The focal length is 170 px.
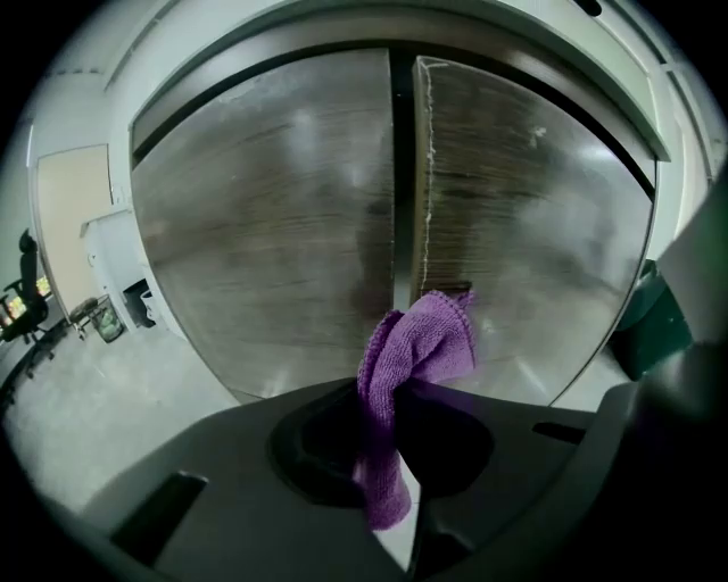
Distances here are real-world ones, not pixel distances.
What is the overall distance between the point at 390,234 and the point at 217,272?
0.19 m

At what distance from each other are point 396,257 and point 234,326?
0.23 meters

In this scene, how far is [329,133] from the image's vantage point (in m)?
0.10

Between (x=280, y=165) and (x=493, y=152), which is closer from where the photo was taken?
(x=493, y=152)

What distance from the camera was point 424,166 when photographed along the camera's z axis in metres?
0.07

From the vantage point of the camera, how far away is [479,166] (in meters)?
0.07

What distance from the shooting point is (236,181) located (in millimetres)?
112

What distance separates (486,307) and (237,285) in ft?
0.78

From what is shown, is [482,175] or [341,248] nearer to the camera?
[482,175]

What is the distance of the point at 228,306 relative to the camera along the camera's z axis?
182 mm

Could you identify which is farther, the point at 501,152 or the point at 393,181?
the point at 393,181

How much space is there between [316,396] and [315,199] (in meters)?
0.13

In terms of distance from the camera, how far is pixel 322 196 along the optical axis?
11.8cm

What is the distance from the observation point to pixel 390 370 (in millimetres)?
82

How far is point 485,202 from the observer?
0.07 m

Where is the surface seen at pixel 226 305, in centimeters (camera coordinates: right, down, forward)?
(-18.0, 1.8, 18.2)

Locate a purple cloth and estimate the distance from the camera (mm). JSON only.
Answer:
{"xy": [418, 347], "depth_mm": 90}

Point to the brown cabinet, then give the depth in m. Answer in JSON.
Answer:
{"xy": [274, 229], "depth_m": 0.133}

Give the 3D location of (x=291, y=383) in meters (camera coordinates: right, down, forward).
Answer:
(-0.127, 0.152, 0.249)
